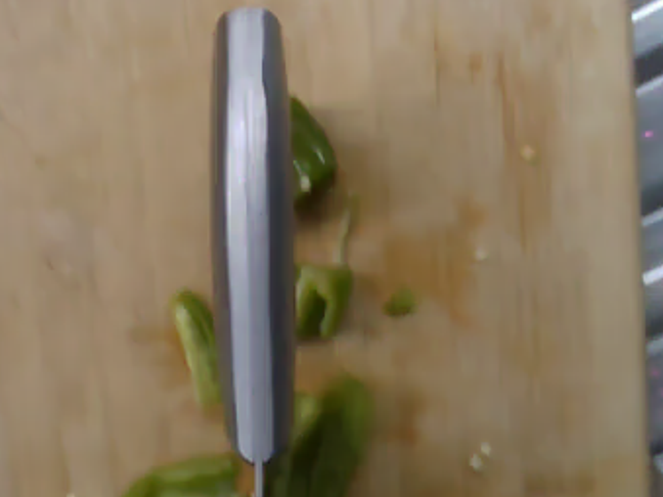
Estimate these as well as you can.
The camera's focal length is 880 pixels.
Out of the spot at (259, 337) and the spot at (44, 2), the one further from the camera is the spot at (44, 2).
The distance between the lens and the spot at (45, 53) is 0.298 metres.
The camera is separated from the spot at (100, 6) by 0.294 metres.
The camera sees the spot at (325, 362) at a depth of 0.296 metres.
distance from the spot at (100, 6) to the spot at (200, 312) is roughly 0.107 metres
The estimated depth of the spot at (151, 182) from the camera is 0.297 metres.
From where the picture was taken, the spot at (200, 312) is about 0.298 metres away.
